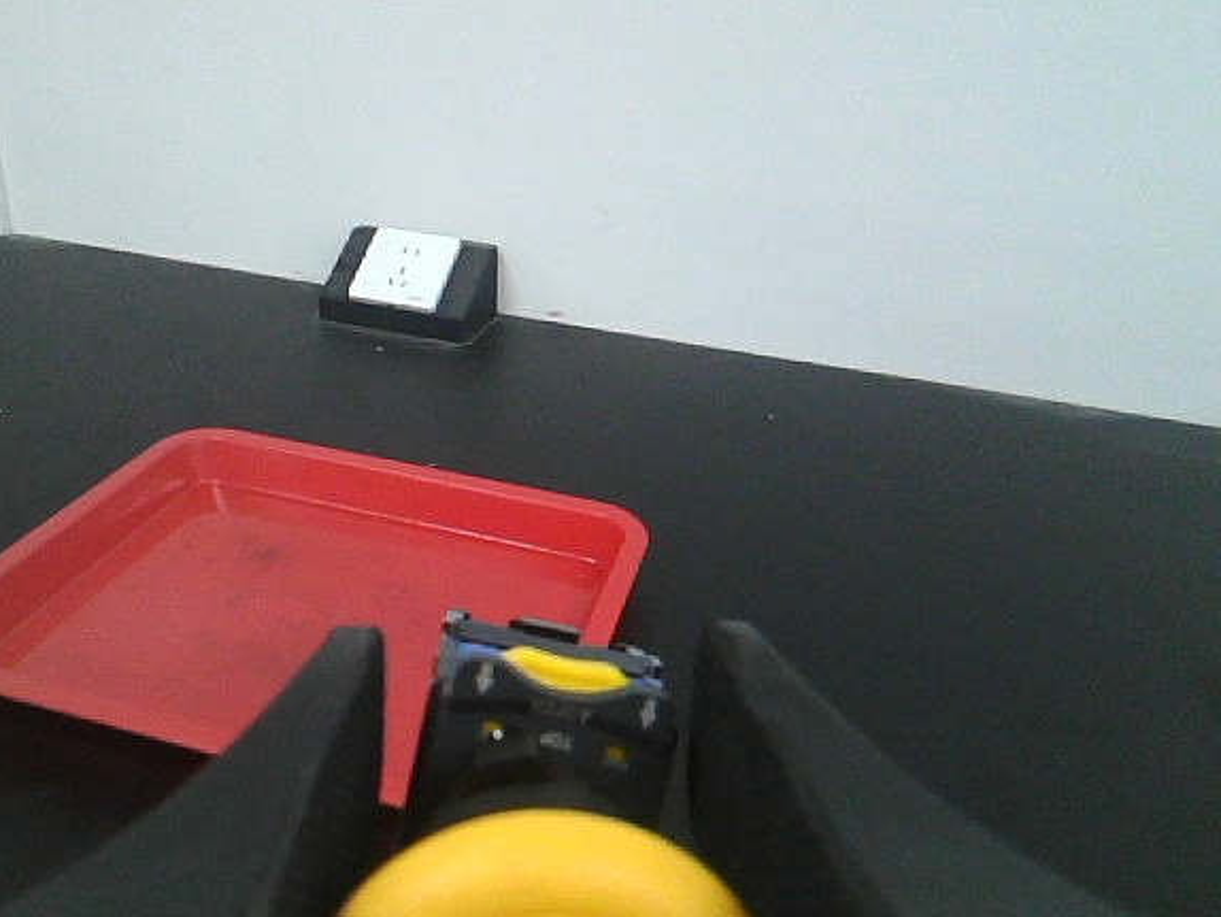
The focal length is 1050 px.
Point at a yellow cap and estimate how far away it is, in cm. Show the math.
Pixel: (513, 898)
Edge pixels: (354, 897), (732, 897)
Size in the image = 732 − 354 = 378 px
True size ≈ 3.1 cm
Distance = focal length × true size / size in the image = 1050 × 3.1 / 378 = 8.6 cm
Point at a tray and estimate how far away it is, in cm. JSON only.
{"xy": [169, 601], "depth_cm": 59.3}
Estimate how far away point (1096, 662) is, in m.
0.592
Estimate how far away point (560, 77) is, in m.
0.913
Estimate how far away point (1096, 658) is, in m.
0.596
